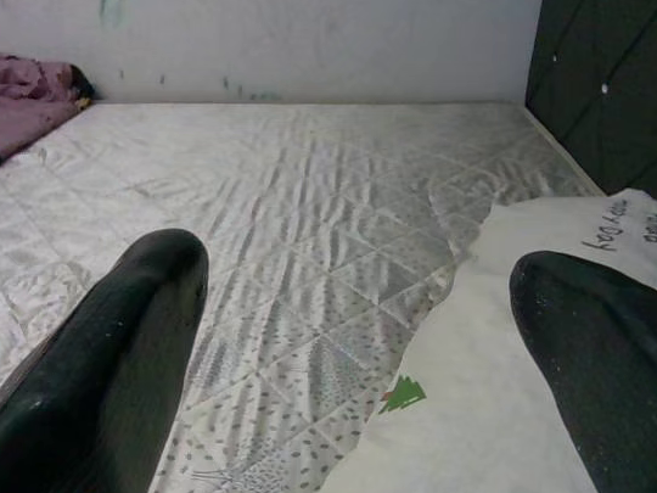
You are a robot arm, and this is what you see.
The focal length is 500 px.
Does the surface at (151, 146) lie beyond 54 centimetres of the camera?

yes

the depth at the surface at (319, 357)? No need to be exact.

60 centimetres

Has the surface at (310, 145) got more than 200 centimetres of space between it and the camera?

no

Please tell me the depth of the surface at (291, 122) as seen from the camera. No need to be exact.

127 centimetres

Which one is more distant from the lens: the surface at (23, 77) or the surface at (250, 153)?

the surface at (23, 77)

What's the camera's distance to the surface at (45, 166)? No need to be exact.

108 centimetres

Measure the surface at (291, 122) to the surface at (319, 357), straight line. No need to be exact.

82 centimetres

